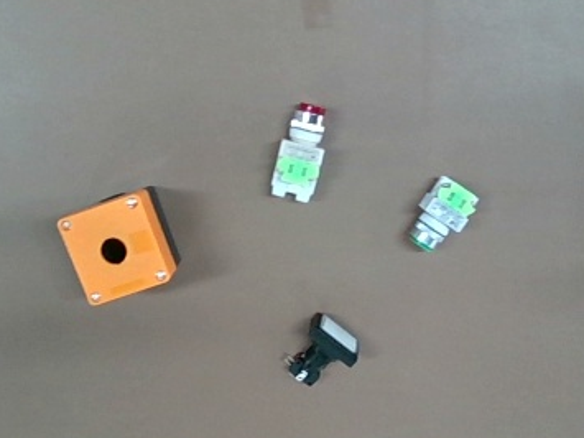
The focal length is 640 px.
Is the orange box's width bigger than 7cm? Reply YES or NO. YES
